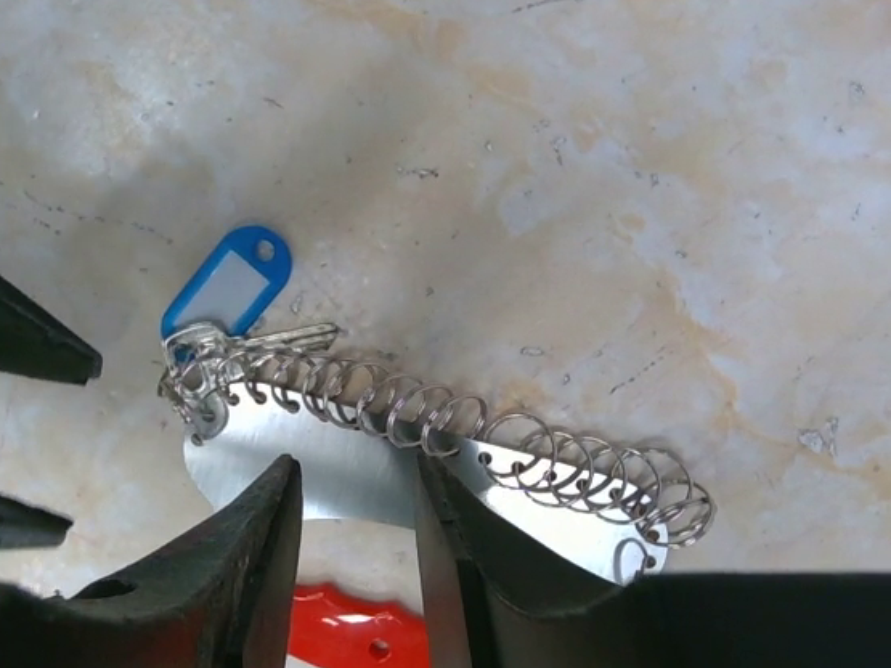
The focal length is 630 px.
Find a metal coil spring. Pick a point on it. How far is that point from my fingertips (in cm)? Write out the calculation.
Where the fingertips would meet: at (361, 468), depth ≈ 14.9 cm
Metal coil spring: at (414, 413), depth ≈ 19.1 cm
Forward = object depth - fingertip depth = 19.1 - 14.9 = 4.2 cm
Right of the fingertips ≈ 1.5 cm
Down from the fingertips ≈ -1.1 cm
Distance = sqrt(forward^2 + right^2 + down^2) = sqrt(4.2^2 + 1.5^2 + (-1.1)^2) = 4.6 cm
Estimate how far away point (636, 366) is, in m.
0.183
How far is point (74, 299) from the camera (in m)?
0.195
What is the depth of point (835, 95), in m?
0.165
